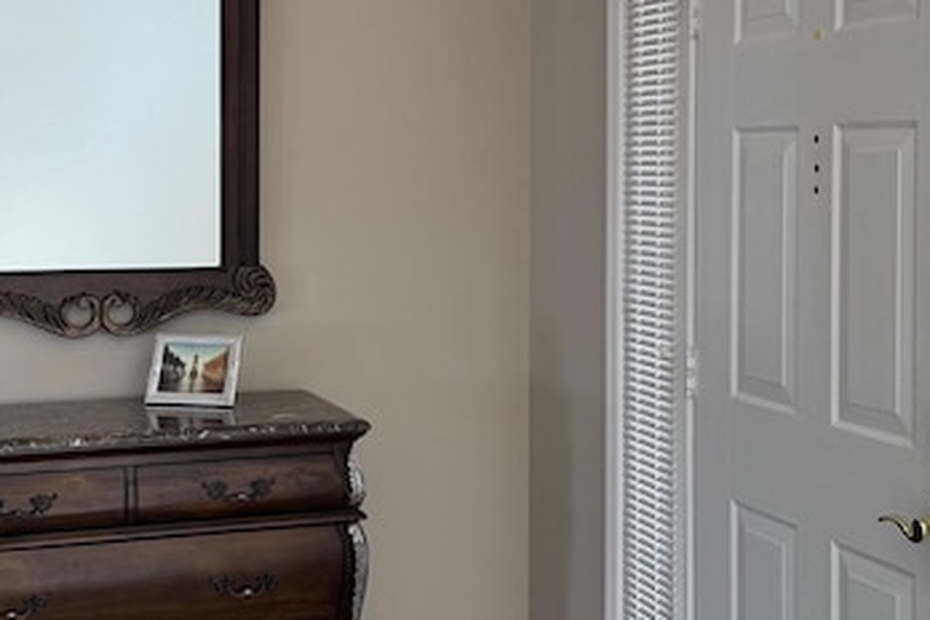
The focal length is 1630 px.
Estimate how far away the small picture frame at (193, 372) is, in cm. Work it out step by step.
Edges: (148, 372), (239, 372)
Physical size ≈ 21.5 cm
Size in the image = 239 − 148 = 91 px
Distance = focal length × physical size / size in the image = 1630 × 21.5 / 91 = 385.1 cm
